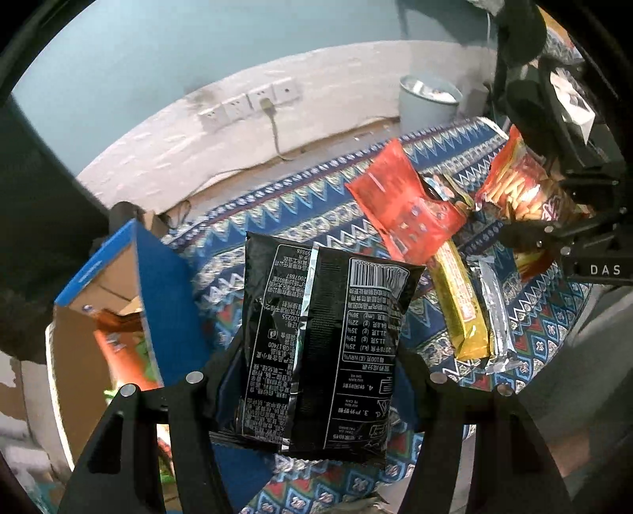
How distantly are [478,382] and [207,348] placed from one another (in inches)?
11.84

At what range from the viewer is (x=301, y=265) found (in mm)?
106

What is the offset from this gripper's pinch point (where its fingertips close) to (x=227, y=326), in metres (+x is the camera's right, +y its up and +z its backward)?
(-0.098, -0.032, -0.123)

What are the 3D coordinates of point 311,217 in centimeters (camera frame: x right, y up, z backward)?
(-0.5, 6.5, -31.6)

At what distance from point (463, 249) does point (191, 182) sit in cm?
89.8

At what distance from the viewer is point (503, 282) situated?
9.86 inches

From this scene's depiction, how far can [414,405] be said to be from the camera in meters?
0.06

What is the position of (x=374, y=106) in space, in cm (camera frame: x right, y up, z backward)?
(24.4, 65.8, -82.4)

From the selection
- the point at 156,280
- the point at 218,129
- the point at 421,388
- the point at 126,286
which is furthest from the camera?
the point at 218,129

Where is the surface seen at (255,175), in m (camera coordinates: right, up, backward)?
(-0.233, 0.357, -0.889)

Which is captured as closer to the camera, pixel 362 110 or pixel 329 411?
pixel 329 411

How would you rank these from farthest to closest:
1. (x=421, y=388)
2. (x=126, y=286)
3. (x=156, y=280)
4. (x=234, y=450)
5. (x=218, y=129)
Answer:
(x=218, y=129), (x=126, y=286), (x=156, y=280), (x=234, y=450), (x=421, y=388)

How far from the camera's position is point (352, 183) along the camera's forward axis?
316mm

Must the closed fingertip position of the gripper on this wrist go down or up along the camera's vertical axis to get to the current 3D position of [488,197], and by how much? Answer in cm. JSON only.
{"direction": "up", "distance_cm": 8.3}

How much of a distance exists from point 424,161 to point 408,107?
0.55 metres

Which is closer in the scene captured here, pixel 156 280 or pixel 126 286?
pixel 156 280

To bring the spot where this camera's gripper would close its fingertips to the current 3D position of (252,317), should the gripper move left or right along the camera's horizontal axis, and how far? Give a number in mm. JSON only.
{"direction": "left", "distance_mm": 25}

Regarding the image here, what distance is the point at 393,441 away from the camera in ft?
0.60

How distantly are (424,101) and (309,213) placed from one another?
2.186 feet

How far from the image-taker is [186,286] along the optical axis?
277 mm

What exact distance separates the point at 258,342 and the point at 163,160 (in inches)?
34.02

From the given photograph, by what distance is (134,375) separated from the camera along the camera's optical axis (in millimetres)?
128

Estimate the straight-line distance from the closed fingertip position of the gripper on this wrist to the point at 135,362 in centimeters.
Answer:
13.5

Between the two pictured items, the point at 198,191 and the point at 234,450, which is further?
the point at 198,191

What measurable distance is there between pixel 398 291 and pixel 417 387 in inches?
1.80

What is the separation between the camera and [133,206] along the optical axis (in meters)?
0.71

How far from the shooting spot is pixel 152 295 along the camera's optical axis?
0.19 m
